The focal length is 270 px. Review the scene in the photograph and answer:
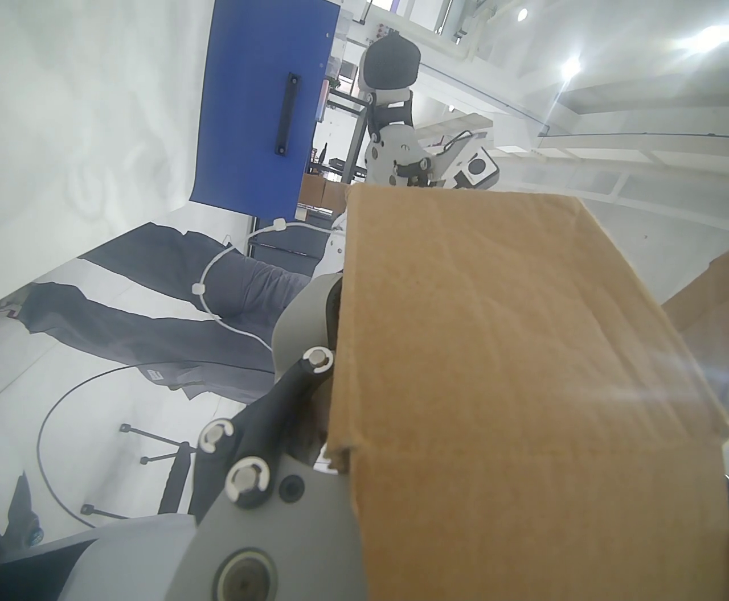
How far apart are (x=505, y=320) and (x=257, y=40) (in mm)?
602

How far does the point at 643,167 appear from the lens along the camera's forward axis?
4068 mm

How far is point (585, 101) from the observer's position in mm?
4688

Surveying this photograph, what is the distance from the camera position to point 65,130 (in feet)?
0.617

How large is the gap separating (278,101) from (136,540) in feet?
2.249

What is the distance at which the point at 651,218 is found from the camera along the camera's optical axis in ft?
13.219

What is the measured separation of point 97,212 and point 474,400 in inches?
13.75

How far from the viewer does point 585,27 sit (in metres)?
3.842

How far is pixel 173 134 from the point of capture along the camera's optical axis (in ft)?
1.177

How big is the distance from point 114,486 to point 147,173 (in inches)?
90.32

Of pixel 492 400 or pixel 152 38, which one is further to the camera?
pixel 152 38

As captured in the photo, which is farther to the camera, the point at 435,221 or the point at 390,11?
the point at 390,11

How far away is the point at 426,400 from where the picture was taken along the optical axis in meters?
0.060

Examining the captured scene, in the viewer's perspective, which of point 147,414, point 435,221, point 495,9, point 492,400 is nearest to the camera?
point 492,400

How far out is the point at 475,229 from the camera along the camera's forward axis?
0.091 metres

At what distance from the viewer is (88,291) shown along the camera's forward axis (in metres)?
1.163

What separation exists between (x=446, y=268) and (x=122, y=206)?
14.18 inches

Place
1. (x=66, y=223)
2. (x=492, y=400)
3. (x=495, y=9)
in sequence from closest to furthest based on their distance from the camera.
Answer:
(x=492, y=400) → (x=66, y=223) → (x=495, y=9)

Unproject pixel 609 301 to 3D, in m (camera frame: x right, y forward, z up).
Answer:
(0.074, 0.076, -0.001)

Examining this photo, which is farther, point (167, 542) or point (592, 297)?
point (167, 542)

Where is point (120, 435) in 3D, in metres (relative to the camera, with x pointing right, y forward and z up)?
(-1.503, 1.657, -0.872)

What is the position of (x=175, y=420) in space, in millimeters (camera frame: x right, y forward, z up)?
(-1701, 2522, -1146)

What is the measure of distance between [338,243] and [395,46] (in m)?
0.222
